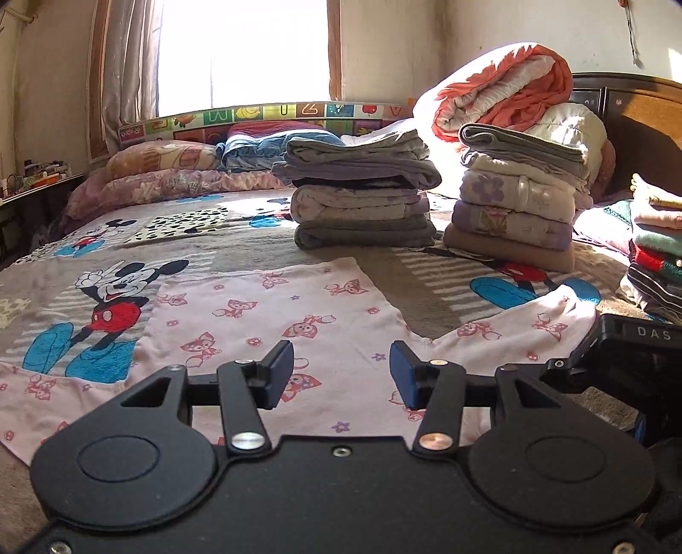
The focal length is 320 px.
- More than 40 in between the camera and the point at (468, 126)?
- Nope.
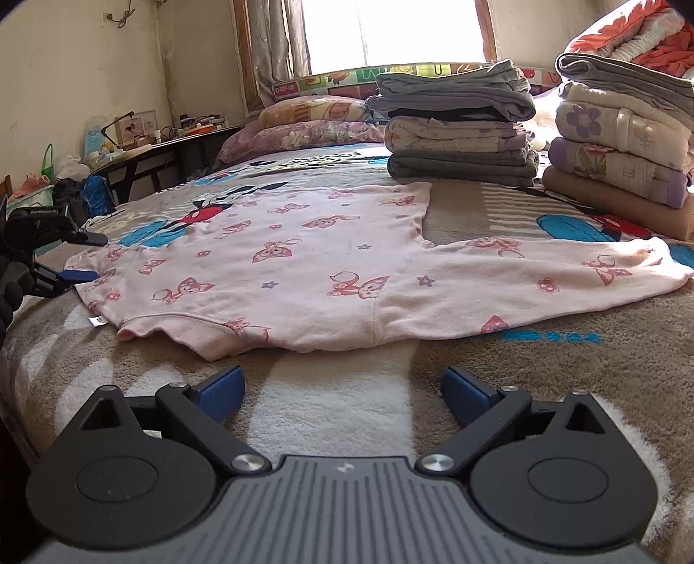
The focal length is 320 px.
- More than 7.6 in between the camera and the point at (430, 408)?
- Nope.
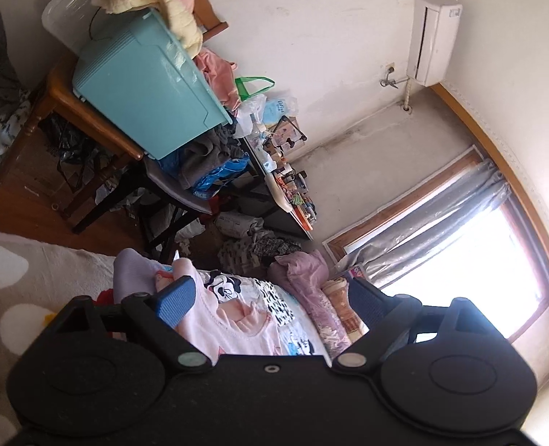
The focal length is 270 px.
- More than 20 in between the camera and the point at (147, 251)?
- Yep.
